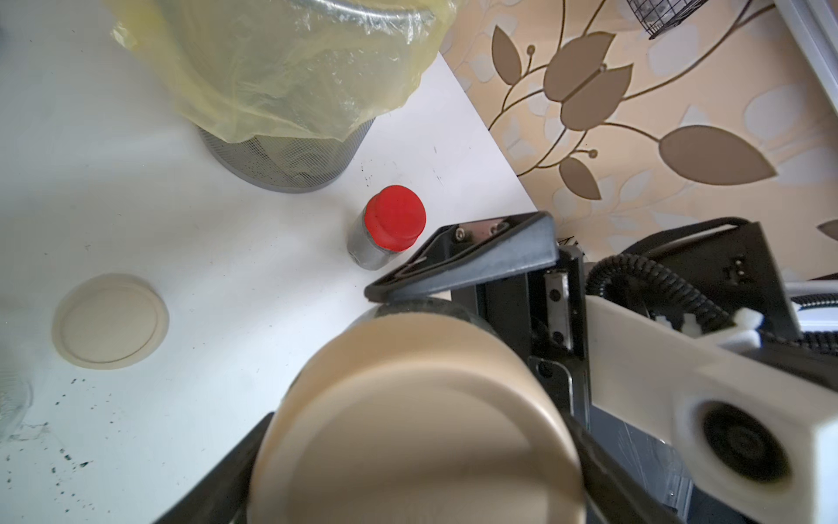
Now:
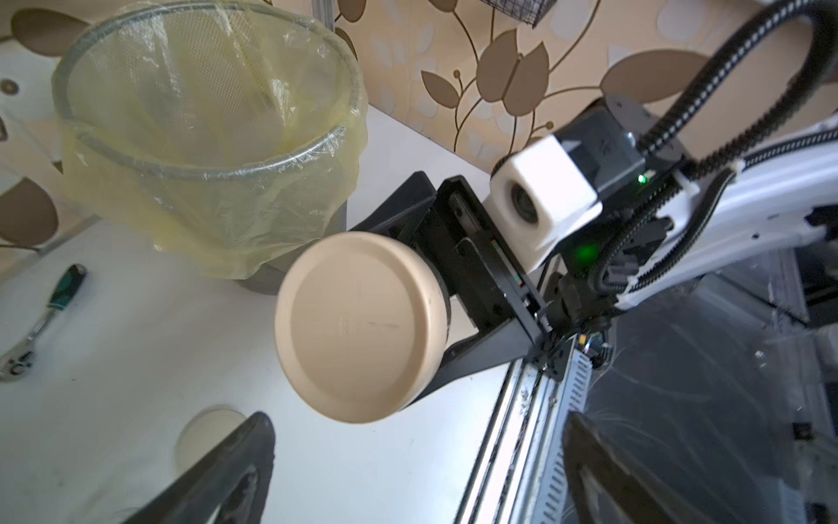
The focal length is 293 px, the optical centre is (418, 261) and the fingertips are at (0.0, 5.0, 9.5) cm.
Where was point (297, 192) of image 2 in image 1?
[342, 64]
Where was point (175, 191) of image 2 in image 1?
out of view
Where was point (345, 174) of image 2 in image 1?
[405, 79]
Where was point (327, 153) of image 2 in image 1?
[403, 34]
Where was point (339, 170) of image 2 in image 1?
[404, 68]
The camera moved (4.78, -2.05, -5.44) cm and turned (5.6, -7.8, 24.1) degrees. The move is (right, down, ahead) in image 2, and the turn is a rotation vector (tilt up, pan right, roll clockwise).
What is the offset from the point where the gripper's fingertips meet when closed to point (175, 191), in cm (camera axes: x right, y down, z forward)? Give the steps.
Same point in image 1: out of view, so can't triangulate
Estimated depth ≈ 23.9 cm
Right of the camera ≈ -19.9 cm
Down from the camera ≈ -5.4 cm
From the fingertips = (right, down, depth) − fingertips = (-19.9, -5.4, 23.9) − (0.0, 5.0, 9.5) = (-19.9, -10.4, 14.4) cm
Between the fingers? no
